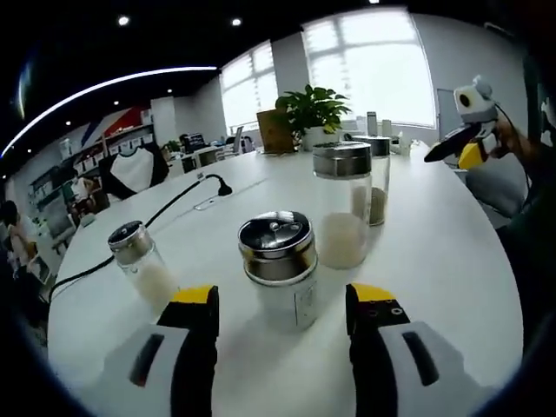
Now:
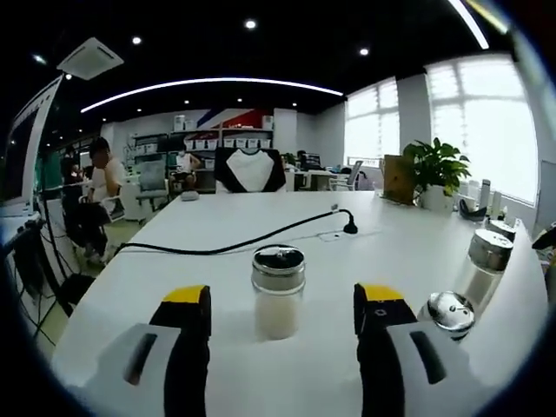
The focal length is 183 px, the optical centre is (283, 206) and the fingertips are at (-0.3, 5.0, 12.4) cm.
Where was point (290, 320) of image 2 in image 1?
[164, 286]
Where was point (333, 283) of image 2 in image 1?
[208, 245]
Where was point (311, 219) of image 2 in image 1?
[181, 195]
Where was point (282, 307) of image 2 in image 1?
[148, 276]
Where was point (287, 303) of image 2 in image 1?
[148, 271]
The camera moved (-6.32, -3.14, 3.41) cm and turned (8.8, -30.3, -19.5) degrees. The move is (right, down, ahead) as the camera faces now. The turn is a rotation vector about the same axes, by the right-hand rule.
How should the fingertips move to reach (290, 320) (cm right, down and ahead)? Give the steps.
Same point in image 1: (164, 286)
Lens distortion: too large to triangulate
Depth by eye ≈ 14.2 cm
Right of the camera ≈ 0.6 cm
Down from the camera ≈ 10.3 cm
Offset = (right, down, depth) - fingertips = (0.6, 10.3, 14.2) - (-0.3, 5.0, 12.4) = (0.9, 5.3, 1.8) cm
Is that point where the fingertips would close? no
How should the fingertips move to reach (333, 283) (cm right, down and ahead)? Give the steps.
Same point in image 1: (208, 245)
Lens distortion: too large to triangulate
Depth by eye ≈ 23.8 cm
Right of the camera ≈ 7.1 cm
Down from the camera ≈ 11.0 cm
Offset = (right, down, depth) - fingertips = (7.1, 11.0, 23.8) - (-0.3, 5.0, 12.4) = (7.4, 6.0, 11.4) cm
Is that point where the fingertips would close? no
